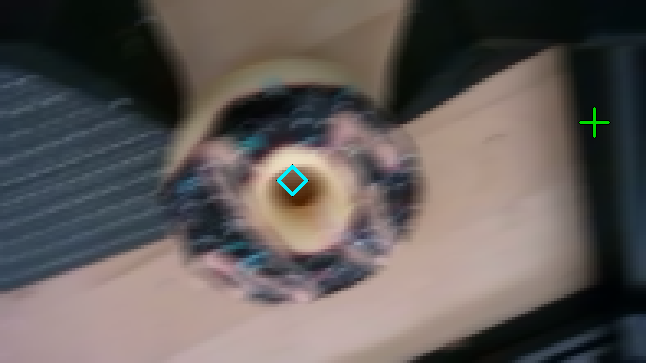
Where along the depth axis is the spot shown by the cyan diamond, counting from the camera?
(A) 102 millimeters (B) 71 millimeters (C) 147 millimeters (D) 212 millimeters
A
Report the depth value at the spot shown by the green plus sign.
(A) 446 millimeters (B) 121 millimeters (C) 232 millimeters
B
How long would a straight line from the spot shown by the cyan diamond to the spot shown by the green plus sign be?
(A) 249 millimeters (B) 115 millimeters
B
